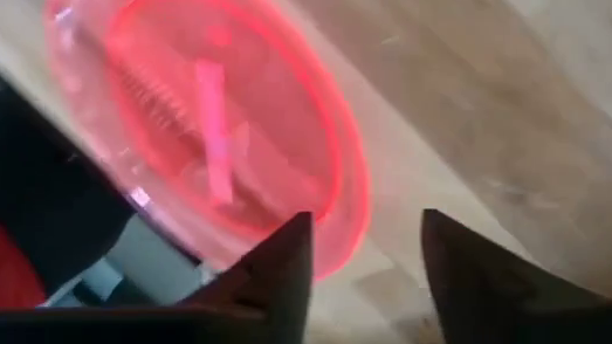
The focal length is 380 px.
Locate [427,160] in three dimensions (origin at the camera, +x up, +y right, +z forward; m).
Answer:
(0.004, 0.043, 0.130)

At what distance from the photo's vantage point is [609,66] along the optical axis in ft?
0.282

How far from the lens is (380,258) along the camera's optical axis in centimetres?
17.5

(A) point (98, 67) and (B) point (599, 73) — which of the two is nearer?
(B) point (599, 73)

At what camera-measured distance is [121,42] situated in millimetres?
174

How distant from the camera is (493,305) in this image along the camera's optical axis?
0.064 meters

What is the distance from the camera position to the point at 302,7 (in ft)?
0.390

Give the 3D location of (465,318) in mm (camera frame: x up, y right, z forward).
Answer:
(-30, 32, 75)

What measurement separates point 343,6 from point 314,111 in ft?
0.135

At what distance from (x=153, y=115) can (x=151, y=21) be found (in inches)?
2.06

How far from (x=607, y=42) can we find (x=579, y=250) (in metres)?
0.071

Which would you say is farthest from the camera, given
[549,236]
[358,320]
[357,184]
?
[358,320]

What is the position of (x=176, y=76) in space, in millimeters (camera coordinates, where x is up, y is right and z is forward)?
(42, -56, 169)

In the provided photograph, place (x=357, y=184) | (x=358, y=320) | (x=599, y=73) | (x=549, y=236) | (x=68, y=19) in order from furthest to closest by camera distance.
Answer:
(x=358, y=320) > (x=68, y=19) > (x=357, y=184) > (x=549, y=236) > (x=599, y=73)

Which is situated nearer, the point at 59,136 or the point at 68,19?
the point at 68,19

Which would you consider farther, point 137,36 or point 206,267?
point 206,267

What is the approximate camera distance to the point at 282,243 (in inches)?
3.30

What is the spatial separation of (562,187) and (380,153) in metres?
0.059

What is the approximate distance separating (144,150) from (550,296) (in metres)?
0.210

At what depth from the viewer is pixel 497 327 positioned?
63mm

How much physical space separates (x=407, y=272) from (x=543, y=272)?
0.360 feet

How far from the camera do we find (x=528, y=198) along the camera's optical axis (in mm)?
119

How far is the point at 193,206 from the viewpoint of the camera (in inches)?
9.12
